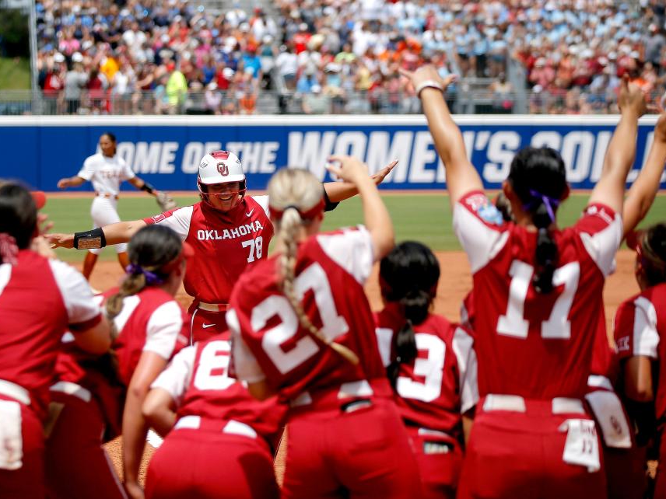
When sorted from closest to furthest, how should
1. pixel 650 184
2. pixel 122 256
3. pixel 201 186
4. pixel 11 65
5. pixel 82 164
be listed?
pixel 650 184 → pixel 201 186 → pixel 122 256 → pixel 82 164 → pixel 11 65

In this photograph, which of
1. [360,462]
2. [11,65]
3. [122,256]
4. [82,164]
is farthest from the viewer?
[11,65]

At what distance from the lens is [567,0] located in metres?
51.5

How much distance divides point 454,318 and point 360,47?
28.7 m

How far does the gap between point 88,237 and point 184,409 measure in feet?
14.1

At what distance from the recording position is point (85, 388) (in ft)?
25.7

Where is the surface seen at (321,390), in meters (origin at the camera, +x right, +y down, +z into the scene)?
(-0.04, 0.54, 6.72)

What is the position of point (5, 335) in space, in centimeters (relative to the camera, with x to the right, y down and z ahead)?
(-129, 34, 693)

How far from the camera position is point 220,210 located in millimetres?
12697

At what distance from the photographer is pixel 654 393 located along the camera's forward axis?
7.93 metres

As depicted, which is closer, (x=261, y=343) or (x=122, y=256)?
(x=261, y=343)

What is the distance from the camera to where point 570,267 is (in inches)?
260

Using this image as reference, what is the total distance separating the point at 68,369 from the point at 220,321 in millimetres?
4710

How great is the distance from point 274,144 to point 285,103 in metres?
1.44

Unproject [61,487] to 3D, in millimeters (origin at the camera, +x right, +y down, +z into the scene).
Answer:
(-1182, 1037, 7643)

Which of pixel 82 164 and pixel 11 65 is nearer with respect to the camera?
pixel 82 164

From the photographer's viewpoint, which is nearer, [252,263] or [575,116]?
[252,263]

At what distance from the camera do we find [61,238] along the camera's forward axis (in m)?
11.0

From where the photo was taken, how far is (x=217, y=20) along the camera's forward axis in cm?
5066

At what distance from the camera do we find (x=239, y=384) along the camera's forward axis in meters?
7.35

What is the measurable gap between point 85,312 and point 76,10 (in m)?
45.2

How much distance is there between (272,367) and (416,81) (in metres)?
1.54

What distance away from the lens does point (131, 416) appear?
295 inches
